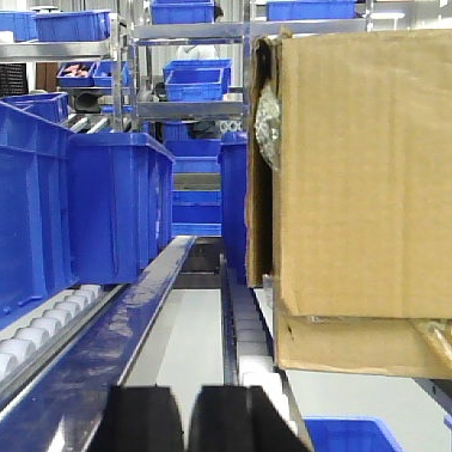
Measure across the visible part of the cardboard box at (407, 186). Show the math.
Physical span: about 19.1 cm
Endpoints: (407, 31), (407, 374)
Apparent span = 374 - 31 = 343 px
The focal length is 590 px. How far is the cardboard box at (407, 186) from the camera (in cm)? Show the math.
Distance from the camera = focal length * physical span / apparent span = 590 * 19.1 / 343 = 32.9 cm
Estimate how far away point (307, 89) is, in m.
0.337
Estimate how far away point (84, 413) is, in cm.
30.5
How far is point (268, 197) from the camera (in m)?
0.379
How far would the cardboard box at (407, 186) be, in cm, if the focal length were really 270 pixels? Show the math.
Distance from the camera = focal length * physical span / apparent span = 270 * 19.1 / 343 = 15.0 cm
